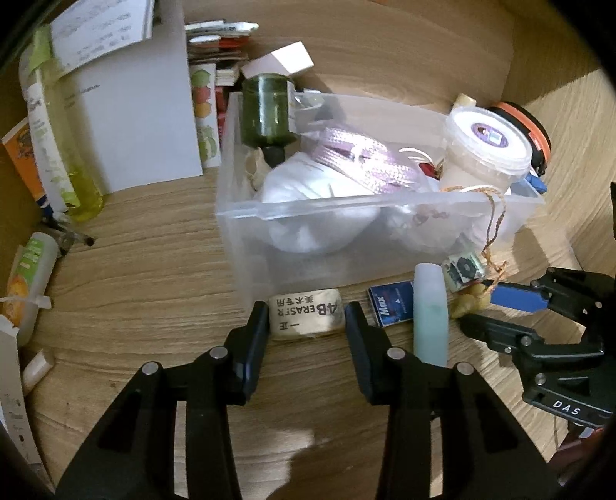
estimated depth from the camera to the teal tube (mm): 119
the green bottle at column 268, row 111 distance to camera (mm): 143
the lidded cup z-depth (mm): 98
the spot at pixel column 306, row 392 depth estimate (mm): 105
